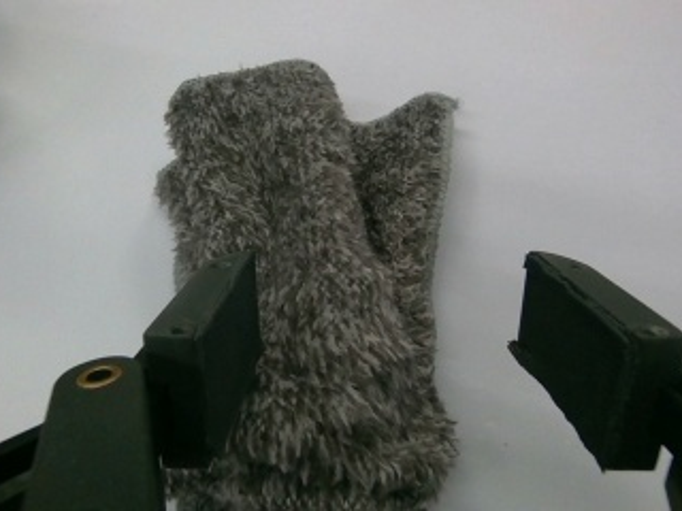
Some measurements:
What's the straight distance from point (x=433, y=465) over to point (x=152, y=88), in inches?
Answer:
8.5 inches
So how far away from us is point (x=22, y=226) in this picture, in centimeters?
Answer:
20.0 centimeters
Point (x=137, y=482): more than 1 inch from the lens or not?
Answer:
yep
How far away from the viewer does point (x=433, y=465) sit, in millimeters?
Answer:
110 millimeters
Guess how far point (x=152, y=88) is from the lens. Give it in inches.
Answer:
9.2 inches
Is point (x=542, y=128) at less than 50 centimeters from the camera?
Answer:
yep
